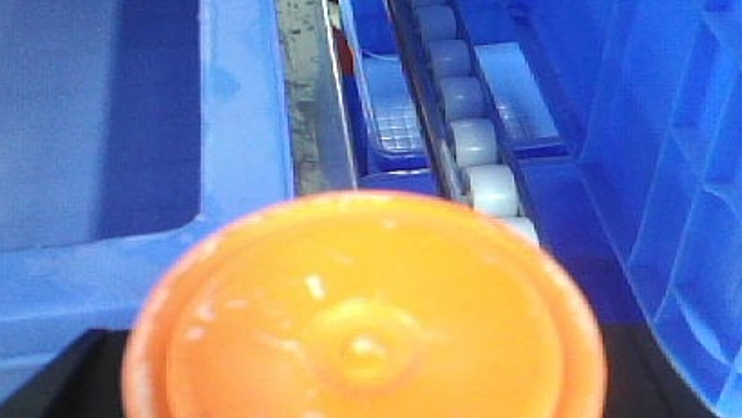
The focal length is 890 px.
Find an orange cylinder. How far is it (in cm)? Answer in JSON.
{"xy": [366, 373], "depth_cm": 8.1}
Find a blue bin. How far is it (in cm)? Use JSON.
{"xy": [40, 87], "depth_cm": 47.4}
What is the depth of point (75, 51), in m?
0.49
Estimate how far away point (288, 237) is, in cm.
9.2
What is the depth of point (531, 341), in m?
0.08
